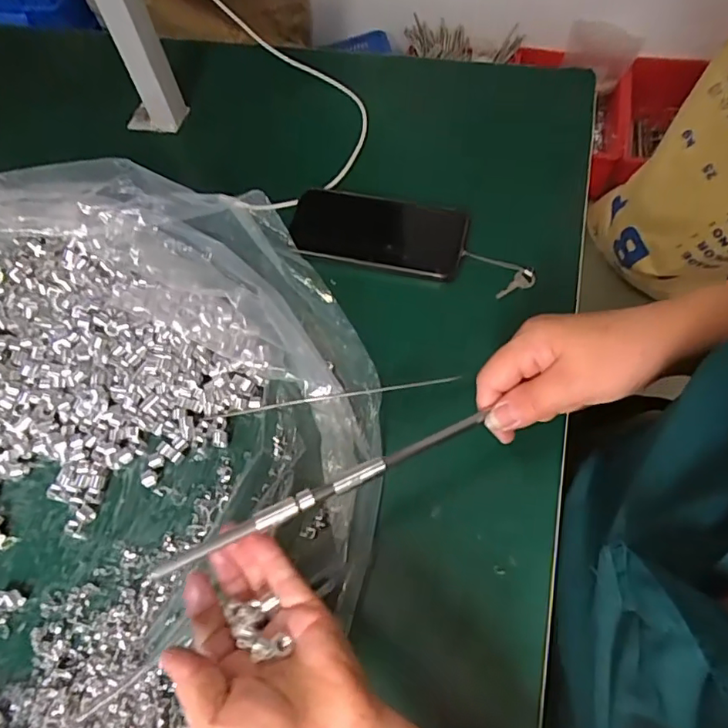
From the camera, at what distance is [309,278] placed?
441mm

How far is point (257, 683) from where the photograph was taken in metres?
0.276

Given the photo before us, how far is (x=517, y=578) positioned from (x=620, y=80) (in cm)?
151.4

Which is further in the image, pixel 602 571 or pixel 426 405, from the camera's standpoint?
pixel 426 405

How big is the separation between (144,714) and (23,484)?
0.197m

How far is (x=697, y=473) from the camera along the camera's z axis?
21.9cm

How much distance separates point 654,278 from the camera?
3.682ft

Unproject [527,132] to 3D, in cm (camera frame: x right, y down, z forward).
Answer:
(17.6, -25.0, 58.1)

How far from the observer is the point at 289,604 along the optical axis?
309 millimetres

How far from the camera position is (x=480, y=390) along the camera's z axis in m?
0.350

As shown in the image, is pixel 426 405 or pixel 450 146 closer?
pixel 426 405

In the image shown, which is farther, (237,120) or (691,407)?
(237,120)

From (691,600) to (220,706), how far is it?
220 millimetres

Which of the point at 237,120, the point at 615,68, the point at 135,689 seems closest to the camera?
the point at 135,689

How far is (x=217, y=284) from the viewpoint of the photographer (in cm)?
47.1

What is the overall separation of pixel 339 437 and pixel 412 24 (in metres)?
1.337

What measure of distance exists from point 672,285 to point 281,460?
1031 mm

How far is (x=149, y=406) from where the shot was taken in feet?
1.412

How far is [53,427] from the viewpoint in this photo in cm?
42.7

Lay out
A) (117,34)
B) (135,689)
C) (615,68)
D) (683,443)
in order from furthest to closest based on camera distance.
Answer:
(615,68)
(117,34)
(135,689)
(683,443)

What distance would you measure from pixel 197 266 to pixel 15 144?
482 mm

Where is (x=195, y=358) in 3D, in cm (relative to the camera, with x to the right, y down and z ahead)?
(-13.7, -0.5, 43.7)

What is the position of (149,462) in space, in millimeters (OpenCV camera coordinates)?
(-163, 74, 407)
